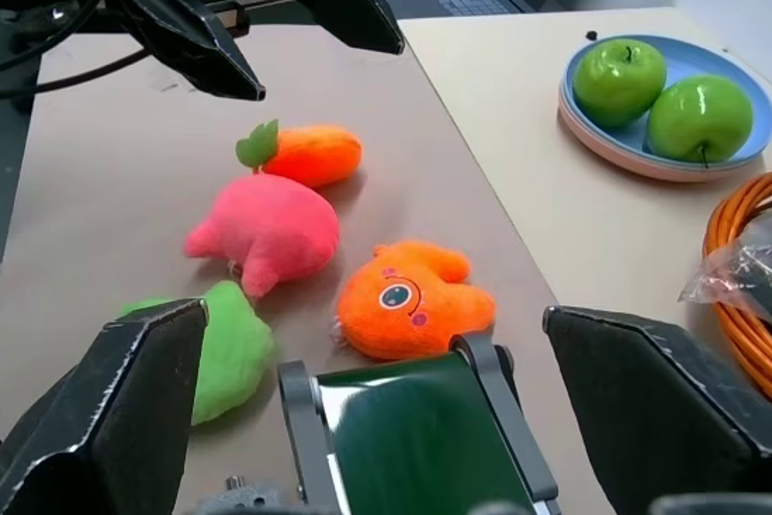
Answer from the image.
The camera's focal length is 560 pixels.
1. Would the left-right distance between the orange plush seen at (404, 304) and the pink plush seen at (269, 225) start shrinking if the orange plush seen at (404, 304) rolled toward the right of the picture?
no
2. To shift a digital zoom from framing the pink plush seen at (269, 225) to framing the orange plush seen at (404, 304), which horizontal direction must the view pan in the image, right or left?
right
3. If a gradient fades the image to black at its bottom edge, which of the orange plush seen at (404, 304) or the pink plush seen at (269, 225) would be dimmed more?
the orange plush
